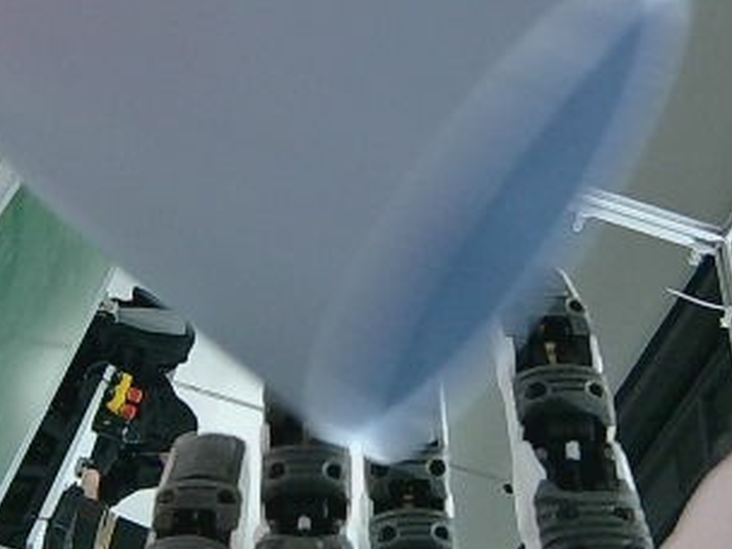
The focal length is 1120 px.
Query: Camera-to-surface at column 439, row 71 range?
a) 0.131 metres
b) 0.072 metres
Result: a
Query: Is the surface at column 583, row 208 or the surface at column 345, row 104 the nearer one?
a) the surface at column 345, row 104
b) the surface at column 583, row 208
Result: a
Query: Quick one: depth of the surface at column 518, row 160?
a) 0.088 metres
b) 0.028 metres
c) 0.154 metres
d) 0.050 metres
Result: c
Query: Tell me if the surface at column 437, row 319 is nearer to the camera than 0.08 metres.
a) No
b) Yes
Result: a
Query: Would the surface at column 372, row 538 be more than 0.5 metres from the camera in this shot?
a) No
b) Yes
Result: a
Query: the depth at the surface at column 292, row 374?
a) 0.038 metres
b) 0.151 metres
c) 0.076 metres
d) 0.019 metres
Result: b
